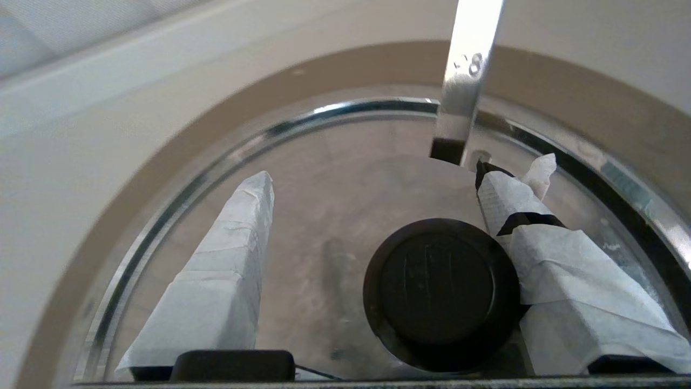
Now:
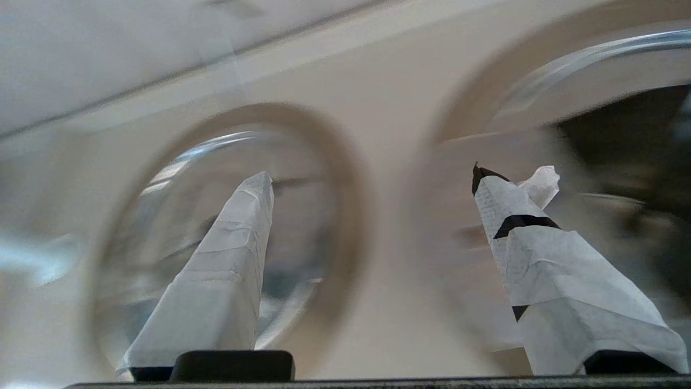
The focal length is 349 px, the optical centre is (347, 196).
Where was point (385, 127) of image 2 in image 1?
[25, 242]
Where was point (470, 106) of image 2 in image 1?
[133, 200]
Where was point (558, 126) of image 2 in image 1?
hidden
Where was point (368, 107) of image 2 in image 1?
[11, 209]
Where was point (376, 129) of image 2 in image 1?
[10, 246]
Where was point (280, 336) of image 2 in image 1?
out of view
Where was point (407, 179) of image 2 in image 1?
[29, 332]
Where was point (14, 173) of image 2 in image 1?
out of view
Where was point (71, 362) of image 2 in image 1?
out of view
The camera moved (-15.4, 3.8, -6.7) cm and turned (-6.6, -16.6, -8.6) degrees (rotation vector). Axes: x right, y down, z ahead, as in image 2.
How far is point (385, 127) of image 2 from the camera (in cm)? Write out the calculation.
Same point in image 1: (25, 242)
Lens distortion: small
Corrected for the turn = (25, 242) rotated by (6.6, 16.6, 8.6) degrees = (176, 164)
Disparity in x = 176 − 385 = -209 px
Pixels from centre = 176 − 347 = -171 px
Depth = (focal length × move right − pixels from centre × move ahead) ÷ disparity = (349 × (-15.4) − (-171) × (-6.7)) ÷ (-209) = (-5374.6 − 1145.7) ÷ (-209) = -6520.3 ÷ (-209) = 31.2 cm
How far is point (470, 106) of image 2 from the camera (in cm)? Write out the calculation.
Same point in image 1: (133, 200)
Lens distortion: small
Corrected for the turn = (133, 200) rotated by (6.6, 16.6, 8.6) degrees = (257, 140)
Disparity in x = 257 − 470 = -213 px
Pixels from centre = 257 − 347 = -90 px
Depth = (focal length × move right − pixels from centre × move ahead) ÷ disparity = (349 × (-15.4) − (-90) × (-6.7)) ÷ (-213) = (-5374.6 − 603) ÷ (-213) = -5977.6 ÷ (-213) = 28.1 cm
